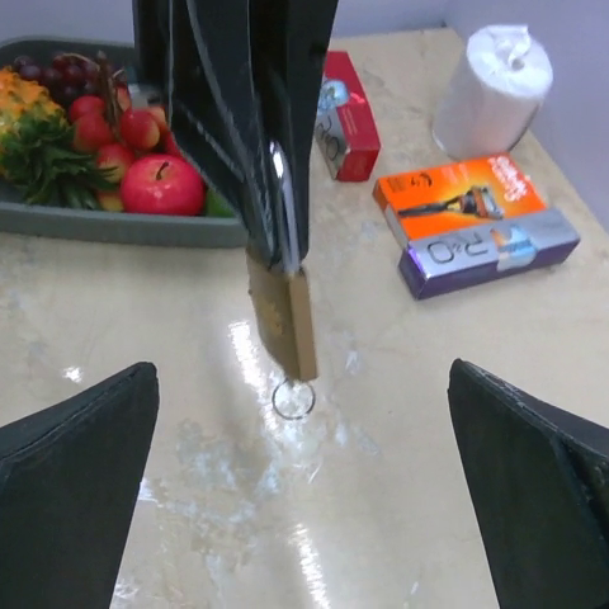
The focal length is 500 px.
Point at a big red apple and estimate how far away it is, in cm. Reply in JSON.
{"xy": [161, 185], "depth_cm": 46.4}
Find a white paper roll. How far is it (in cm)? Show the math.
Location: (492, 89)
Opposite edges: (452, 75), (535, 113)
Size in pixels = √((535 - 452)² + (113 - 75)²) = 91 px
True size ≈ 10.3 cm
Distance from the camera = focal length · true size / size in pixels = 500 · 10.3 / 91 = 56.6 cm
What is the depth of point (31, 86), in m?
0.48
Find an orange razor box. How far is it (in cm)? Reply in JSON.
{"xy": [462, 198], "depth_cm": 55.8}
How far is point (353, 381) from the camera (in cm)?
46.1
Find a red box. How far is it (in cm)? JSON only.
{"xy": [345, 114], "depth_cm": 57.6}
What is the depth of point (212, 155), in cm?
21.4
